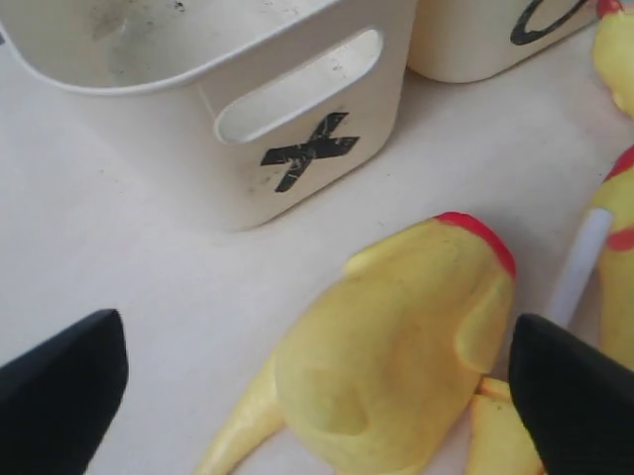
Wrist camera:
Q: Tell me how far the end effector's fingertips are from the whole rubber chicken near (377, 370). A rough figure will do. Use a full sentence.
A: The separation between the fingertips and the whole rubber chicken near (377, 370) measures 7 centimeters.
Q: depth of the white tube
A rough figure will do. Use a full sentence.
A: The distance between the camera and the white tube comes out to 24 centimeters.
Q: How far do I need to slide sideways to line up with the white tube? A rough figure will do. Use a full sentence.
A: With respect to the gripper tips, the lateral displacement of the white tube is 13 centimeters to the right.
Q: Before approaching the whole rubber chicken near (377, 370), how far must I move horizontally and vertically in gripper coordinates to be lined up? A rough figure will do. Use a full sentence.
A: Aligning the claw with the whole rubber chicken near (377, 370) in the tool frame takes 2 centimeters to the right and 5 centimeters down.
